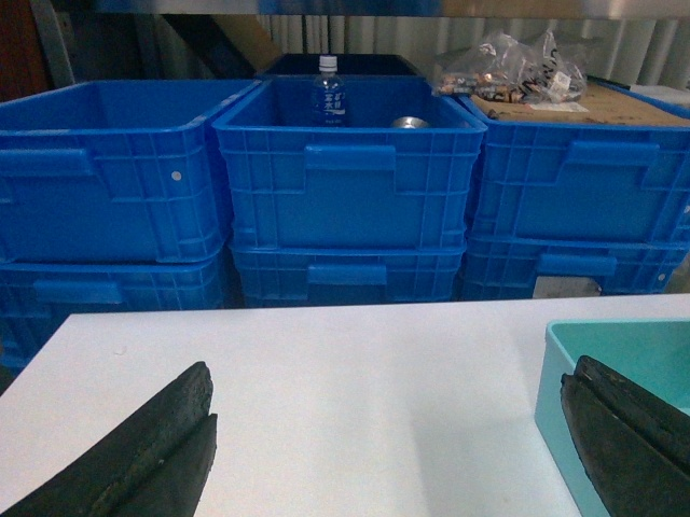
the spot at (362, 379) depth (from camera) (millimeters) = 449
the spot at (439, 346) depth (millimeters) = 491
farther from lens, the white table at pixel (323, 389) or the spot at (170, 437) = white table at pixel (323, 389)
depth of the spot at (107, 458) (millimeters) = 70
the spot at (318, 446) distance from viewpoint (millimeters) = 378
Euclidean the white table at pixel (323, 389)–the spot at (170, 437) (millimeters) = 367
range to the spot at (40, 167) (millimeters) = 454
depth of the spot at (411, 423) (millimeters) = 400
